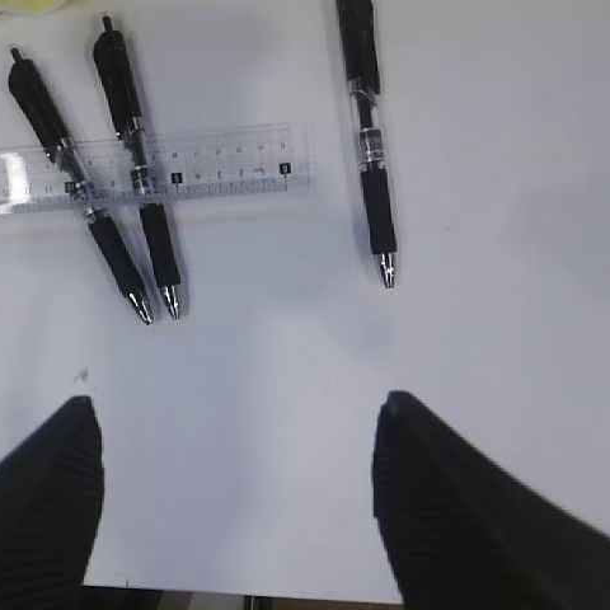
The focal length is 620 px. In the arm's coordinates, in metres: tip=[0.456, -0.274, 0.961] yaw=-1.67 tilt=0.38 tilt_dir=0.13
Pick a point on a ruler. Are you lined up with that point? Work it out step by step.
Ruler: pixel (210, 160)
Going straight down, the gripper lands at: (259, 315)
Offset right in the image ≈ -0.022 m
Offset up in the image ≈ 0.073 m
Image right, in the arm's axes = (cos(yaw), sin(yaw)) = (cos(-1.67), sin(-1.67)) = (-0.099, -0.995)
Image up, in the arm's axes = (-sin(yaw), cos(yaw)) = (0.995, -0.099)
Move = offset right * image right + offset up * image up = -0.022 * (-0.099, -0.995) + 0.073 * (0.995, -0.099) = (0.075, 0.015) m
New position = tip + move = (0.456, -0.274) + (0.075, 0.015) = (0.531, -0.259) m
Length of the move = sqrt(0.075^2 + 0.015^2) = 0.076 m
Lined up (within 0.02 m)? 0.076 >= 0.02, so no
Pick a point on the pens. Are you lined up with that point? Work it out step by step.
Pens: pixel (141, 189)
Going straight down, the gripper lands at: (259, 315)
Offset right in the image ≈ -0.054 m
Offset up in the image ≈ 0.059 m
Image right, in the arm's axes = (cos(yaw), sin(yaw)) = (cos(-1.67), sin(-1.67)) = (-0.099, -0.995)
Image up, in the arm's axes = (-sin(yaw), cos(yaw)) = (0.995, -0.099)
Move = offset right * image right + offset up * image up = -0.054 * (-0.099, -0.995) + 0.059 * (0.995, -0.099) = (0.064, 0.048) m
New position = tip + move = (0.456, -0.274) + (0.064, 0.048) = (0.520, -0.226) m
Length of the move = sqrt(0.064^2 + 0.048^2) = 0.080 m
Lined up (within 0.02 m)? 0.080 >= 0.02, so no
